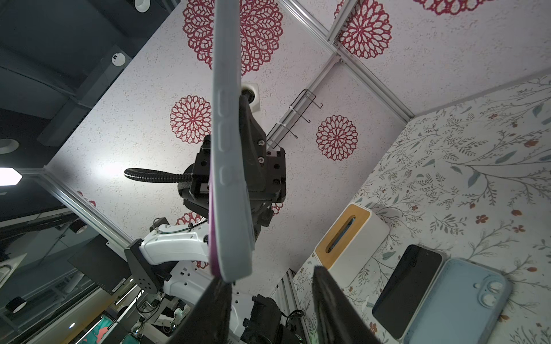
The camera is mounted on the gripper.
Which side of the frame should the arm head for if it wants to touch the phone case @ (465, 300): left or right?
Right.
Which side of the image is free of the phone case @ (465, 300), right or left?
Left.
Should someone who says the dark phone appears left of the gripper in the wrist camera view be corrected?
Yes.
